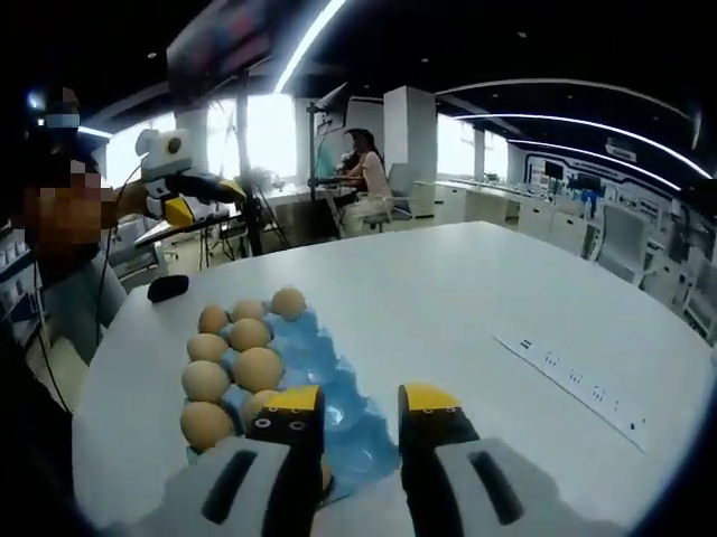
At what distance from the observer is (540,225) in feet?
5.89

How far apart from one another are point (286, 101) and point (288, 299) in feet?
14.99

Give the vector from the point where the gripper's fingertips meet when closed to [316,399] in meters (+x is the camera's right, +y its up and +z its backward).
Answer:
(-0.031, 0.001, 0.038)

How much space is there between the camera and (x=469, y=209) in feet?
8.74

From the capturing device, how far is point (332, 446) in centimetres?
12.4

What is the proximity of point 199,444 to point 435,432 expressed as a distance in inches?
5.53

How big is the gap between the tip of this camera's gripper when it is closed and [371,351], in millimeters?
119

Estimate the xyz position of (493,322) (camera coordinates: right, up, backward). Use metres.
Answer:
(0.175, -0.064, -0.275)

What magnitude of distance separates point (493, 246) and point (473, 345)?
1.361ft

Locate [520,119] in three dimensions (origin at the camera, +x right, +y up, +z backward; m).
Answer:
(3.907, 3.856, -3.843)

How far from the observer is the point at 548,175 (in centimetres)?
358.4

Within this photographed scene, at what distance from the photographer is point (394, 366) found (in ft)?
0.73

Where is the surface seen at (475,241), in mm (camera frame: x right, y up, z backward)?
(314, 94, -594)

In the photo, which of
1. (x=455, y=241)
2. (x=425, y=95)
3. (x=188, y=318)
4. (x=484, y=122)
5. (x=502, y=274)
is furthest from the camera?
(x=484, y=122)

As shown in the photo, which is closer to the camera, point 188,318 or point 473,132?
point 188,318

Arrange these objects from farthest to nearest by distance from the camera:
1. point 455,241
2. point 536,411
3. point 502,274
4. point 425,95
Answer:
point 425,95, point 455,241, point 502,274, point 536,411

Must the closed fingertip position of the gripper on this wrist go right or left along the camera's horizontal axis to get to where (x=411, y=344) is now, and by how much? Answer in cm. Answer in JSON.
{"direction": "right", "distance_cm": 4.4}

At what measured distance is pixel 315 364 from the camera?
7.67 inches

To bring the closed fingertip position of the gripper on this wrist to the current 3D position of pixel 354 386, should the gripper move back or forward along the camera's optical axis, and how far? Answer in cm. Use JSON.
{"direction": "forward", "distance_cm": 4.2}

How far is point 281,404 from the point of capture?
0.280ft

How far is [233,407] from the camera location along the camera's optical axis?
13.1 cm

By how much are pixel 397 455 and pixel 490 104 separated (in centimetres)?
576.8

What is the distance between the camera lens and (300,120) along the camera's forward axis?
11.647 ft

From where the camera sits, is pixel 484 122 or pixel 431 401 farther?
pixel 484 122

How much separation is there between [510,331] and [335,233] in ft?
6.51

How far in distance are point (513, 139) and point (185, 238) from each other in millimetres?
8576

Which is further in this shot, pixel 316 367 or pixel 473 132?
pixel 473 132
